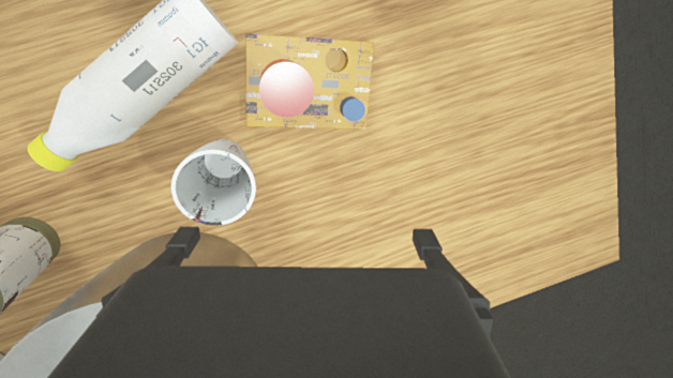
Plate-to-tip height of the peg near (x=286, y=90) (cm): 5.9
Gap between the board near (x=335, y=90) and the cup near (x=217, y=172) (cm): 1.8
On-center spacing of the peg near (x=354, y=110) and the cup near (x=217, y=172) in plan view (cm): 12.5
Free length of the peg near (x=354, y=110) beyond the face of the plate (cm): 1.5
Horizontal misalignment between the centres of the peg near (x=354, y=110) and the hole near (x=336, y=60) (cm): 4.4
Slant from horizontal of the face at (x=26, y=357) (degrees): 81
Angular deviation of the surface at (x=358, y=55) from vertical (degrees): 90
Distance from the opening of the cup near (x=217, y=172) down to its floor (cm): 7.1
